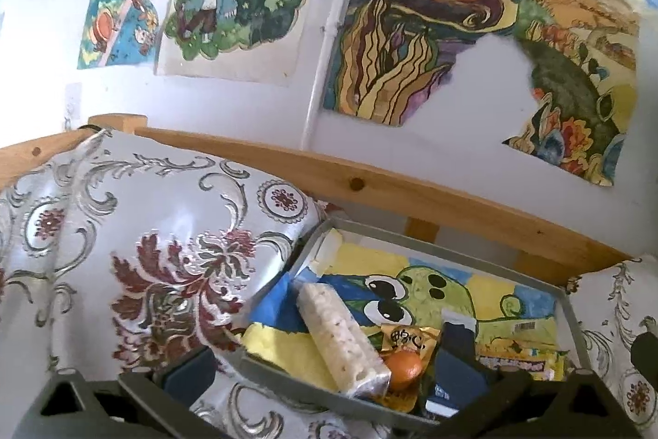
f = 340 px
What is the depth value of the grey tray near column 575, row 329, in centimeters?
34.8 cm
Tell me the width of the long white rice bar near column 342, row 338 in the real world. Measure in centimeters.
4.3 cm
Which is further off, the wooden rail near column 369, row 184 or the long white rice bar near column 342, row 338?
the wooden rail
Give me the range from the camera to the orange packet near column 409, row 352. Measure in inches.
11.6 in
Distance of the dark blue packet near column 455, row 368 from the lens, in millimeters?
112 mm
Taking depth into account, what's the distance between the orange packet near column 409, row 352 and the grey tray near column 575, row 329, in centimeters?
24.8 cm
